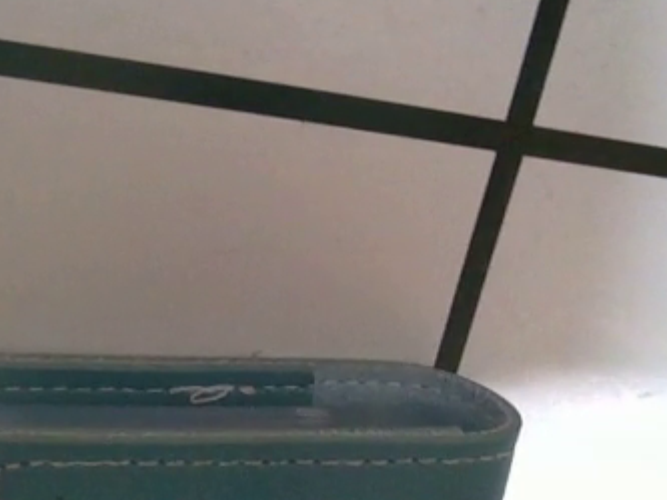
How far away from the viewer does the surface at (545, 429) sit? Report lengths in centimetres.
12 cm, roughly.
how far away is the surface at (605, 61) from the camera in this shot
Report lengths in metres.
The surface at (605, 61) sits about 0.11 m away.
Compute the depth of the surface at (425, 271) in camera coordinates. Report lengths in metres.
Approximately 0.11 m.
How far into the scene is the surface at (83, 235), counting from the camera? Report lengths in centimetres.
9 cm from the camera.
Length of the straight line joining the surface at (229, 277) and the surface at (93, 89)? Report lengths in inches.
Straight line: 1 in.
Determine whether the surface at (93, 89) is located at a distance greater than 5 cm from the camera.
Yep.
